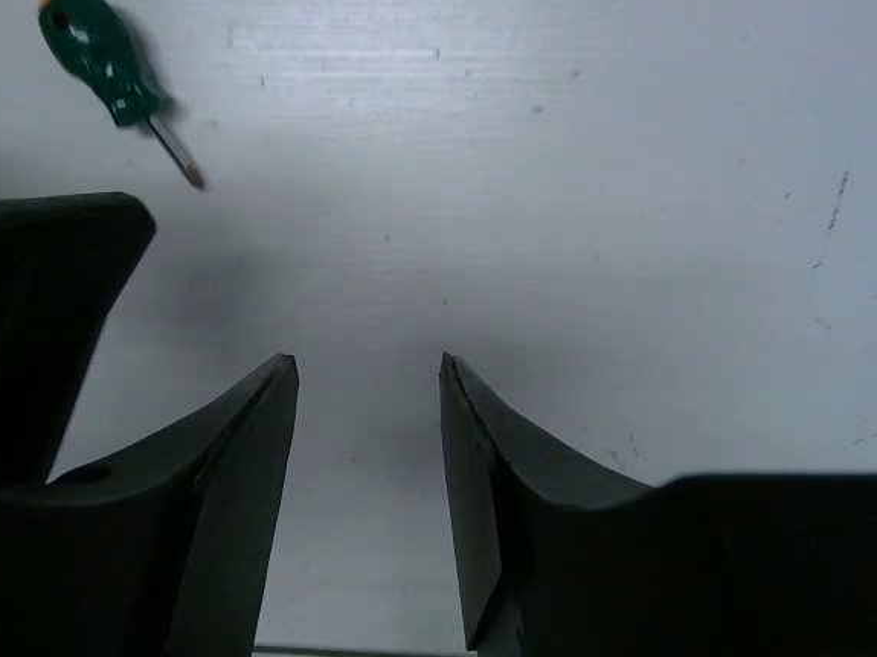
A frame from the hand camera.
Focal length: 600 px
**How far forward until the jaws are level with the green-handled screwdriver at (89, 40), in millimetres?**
The gripper's remaining advance to be level with the green-handled screwdriver at (89, 40) is 163 millimeters.

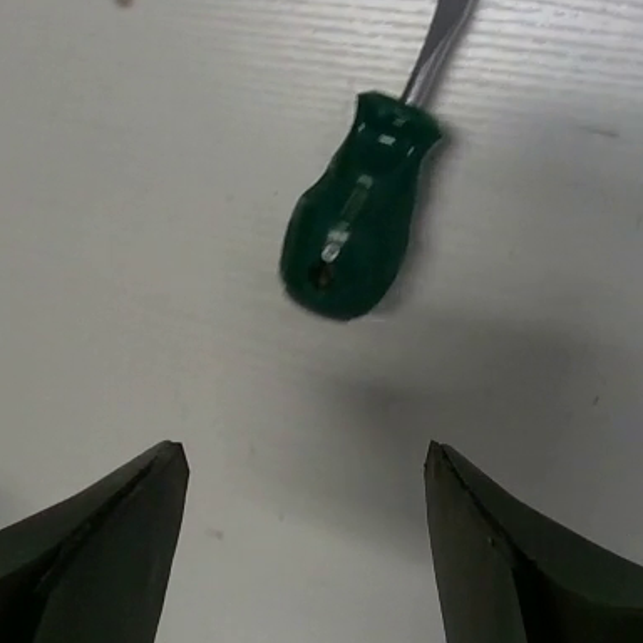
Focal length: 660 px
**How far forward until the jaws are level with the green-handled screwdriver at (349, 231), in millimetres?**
The gripper's remaining advance to be level with the green-handled screwdriver at (349, 231) is 58 millimeters.

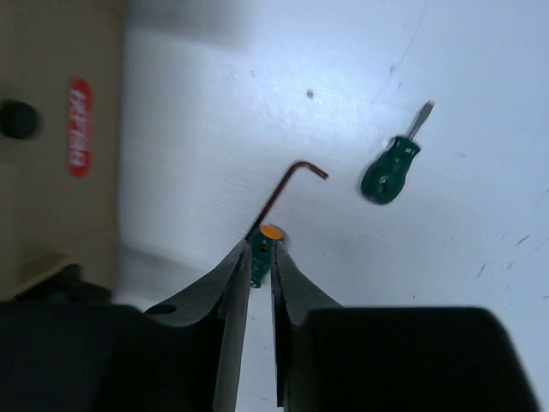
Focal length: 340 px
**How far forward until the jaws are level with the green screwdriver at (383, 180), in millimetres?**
The gripper's remaining advance to be level with the green screwdriver at (383, 180) is 117 millimeters.

